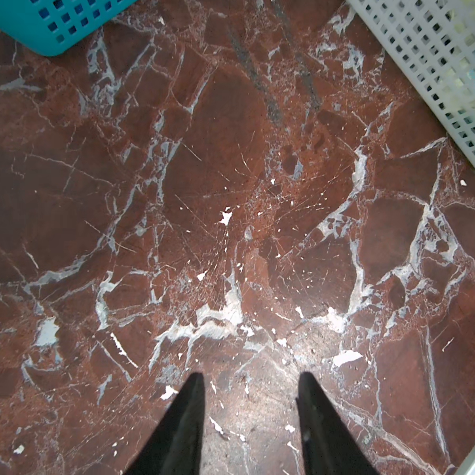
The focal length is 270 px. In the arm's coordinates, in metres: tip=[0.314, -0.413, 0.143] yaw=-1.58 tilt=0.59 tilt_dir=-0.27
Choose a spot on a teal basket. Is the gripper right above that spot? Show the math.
Teal basket: at (46, 25)
Going straight down, the gripper lands at: (222, 319)
Offset right in the image ≈ -0.121 m
Offset up in the image ≈ 0.190 m
Image right, in the arm's axes = (cos(yaw), sin(yaw)) = (cos(-1.58), sin(-1.58)) = (-0.009, -1.000)
Image up, in the arm's axes = (-sin(yaw), cos(yaw)) = (1.000, -0.009)
Move = offset right × image right + offset up × image up = -0.121 × (-0.009, -1.000) + 0.190 × (1.000, -0.009) = (0.191, 0.119) m
Target = tip + move = (0.314, -0.413) + (0.191, 0.119) = (0.505, -0.294) m
Length of the move = √(0.191² + 0.119²) = 0.225 m
Lined up (within 0.02 m)? 0.225 ≥ 0.02, so no
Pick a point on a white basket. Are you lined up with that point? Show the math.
White basket: at (471, 58)
Going straight down, the gripper lands at: (222, 319)
Offset right in the image ≈ 0.176 m
Offset up in the image ≈ 0.183 m
Image right, in the arm's axes = (cos(yaw), sin(yaw)) = (cos(-1.58), sin(-1.58)) = (-0.009, -1.000)
Image up, in the arm's axes = (-sin(yaw), cos(yaw)) = (1.000, -0.009)
Move = offset right × image right + offset up × image up = 0.176 × (-0.009, -1.000) + 0.183 × (1.000, -0.009) = (0.181, -0.178) m
Target = tip + move = (0.314, -0.413) + (0.181, -0.178) = (0.495, -0.591) m
Length of the move = √(0.181² + (-0.178)²) = 0.254 m
Lined up (within 0.02 m)? 0.254 ≥ 0.02, so no
